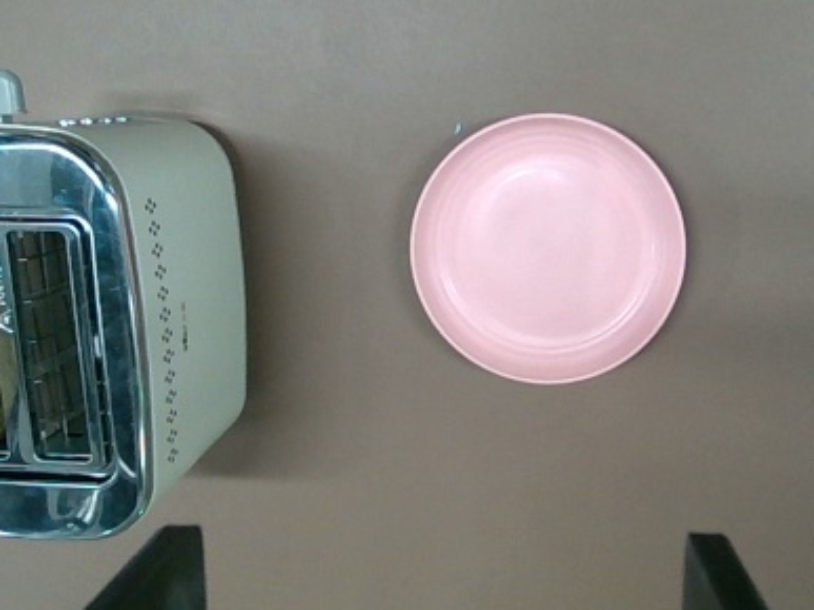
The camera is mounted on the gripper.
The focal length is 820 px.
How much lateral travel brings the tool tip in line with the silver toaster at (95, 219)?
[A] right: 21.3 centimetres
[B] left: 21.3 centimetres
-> B
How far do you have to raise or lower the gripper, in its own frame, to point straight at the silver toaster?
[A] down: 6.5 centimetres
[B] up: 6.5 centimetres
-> B
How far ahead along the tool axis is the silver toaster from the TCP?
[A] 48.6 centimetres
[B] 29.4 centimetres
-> B
